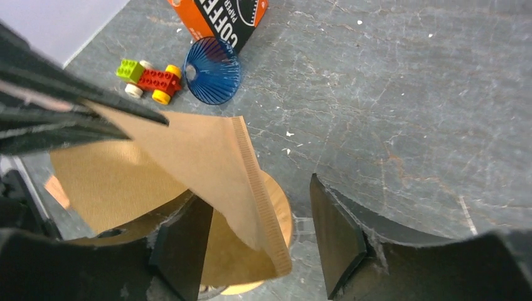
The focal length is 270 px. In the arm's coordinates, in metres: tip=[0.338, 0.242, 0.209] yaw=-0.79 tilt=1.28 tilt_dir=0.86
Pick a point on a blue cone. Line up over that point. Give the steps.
Blue cone: pixel (213, 70)
Going straight down, the gripper lands at: (261, 181)
Error right in the picture ≈ -0.130 m
Error up in the picture ≈ 0.241 m
Picture right, in the arm's axes = (cos(yaw), sin(yaw)) = (cos(-0.79), sin(-0.79)) = (0.704, -0.710)
Picture up, in the arm's axes = (-sin(yaw), cos(yaw)) = (0.710, 0.704)
Move = error right × picture right + error up × picture up = -0.130 × (0.704, -0.710) + 0.241 × (0.710, 0.704) = (0.080, 0.262) m
Goal = tip + move = (0.338, 0.242) + (0.080, 0.262) = (0.418, 0.504) m
Length of the move = √(0.080² + 0.262²) = 0.274 m
Already lined up (within 0.02 m)? 0.274 ≥ 0.02, so no
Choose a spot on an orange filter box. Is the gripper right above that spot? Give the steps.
Orange filter box: pixel (219, 19)
Going straight down, the gripper lands at: (261, 181)
Error right in the picture ≈ -0.092 m
Error up in the picture ≈ 0.273 m
Picture right, in the arm's axes = (cos(yaw), sin(yaw)) = (cos(-0.79), sin(-0.79)) = (0.704, -0.710)
Picture up, in the arm's axes = (-sin(yaw), cos(yaw)) = (0.710, 0.704)
Move = error right × picture right + error up × picture up = -0.092 × (0.704, -0.710) + 0.273 × (0.710, 0.704) = (0.129, 0.258) m
Goal = tip + move = (0.338, 0.242) + (0.129, 0.258) = (0.467, 0.500) m
Length of the move = √(0.129² + 0.258²) = 0.288 m
Lined up (within 0.02 m)? 0.288 ≥ 0.02, so no
